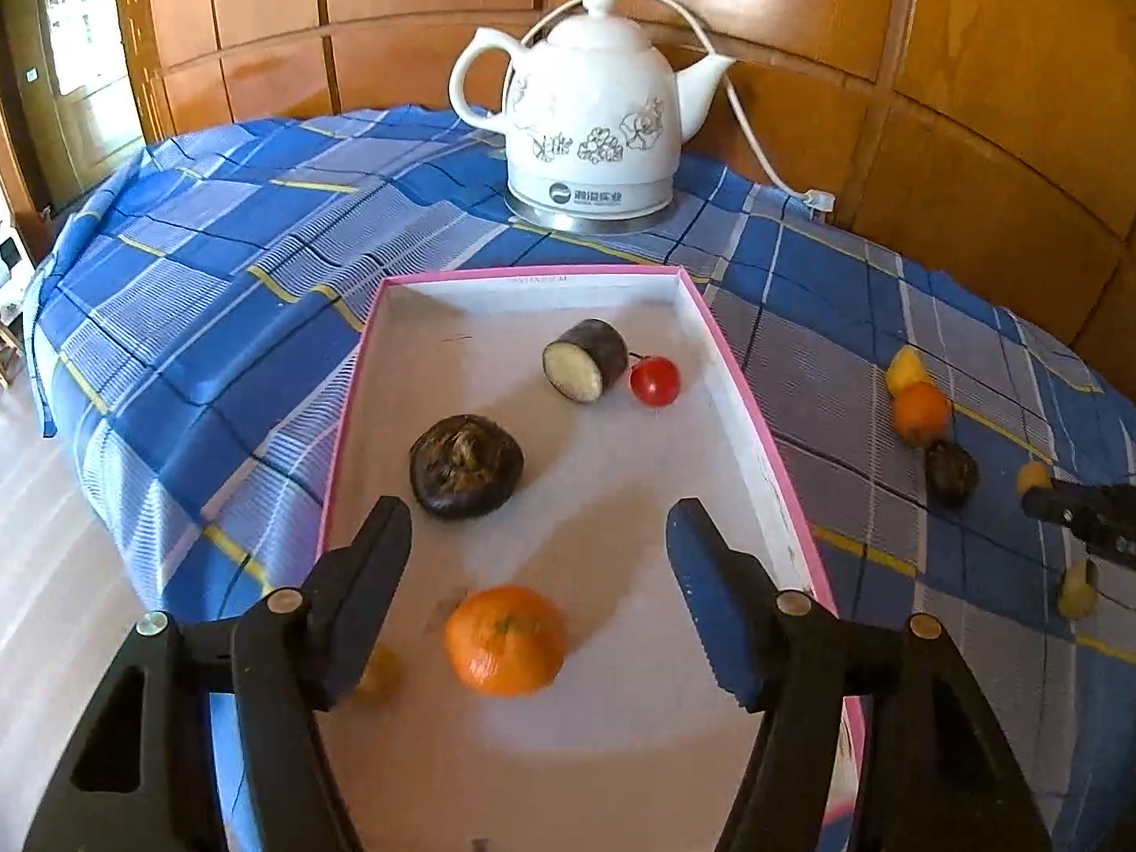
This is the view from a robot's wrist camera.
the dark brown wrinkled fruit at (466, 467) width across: 48 millimeters
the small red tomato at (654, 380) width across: 26 millimeters
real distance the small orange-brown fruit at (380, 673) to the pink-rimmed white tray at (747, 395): 197 millimeters
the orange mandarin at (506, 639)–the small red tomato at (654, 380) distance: 146 millimeters
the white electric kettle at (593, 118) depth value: 312 millimeters
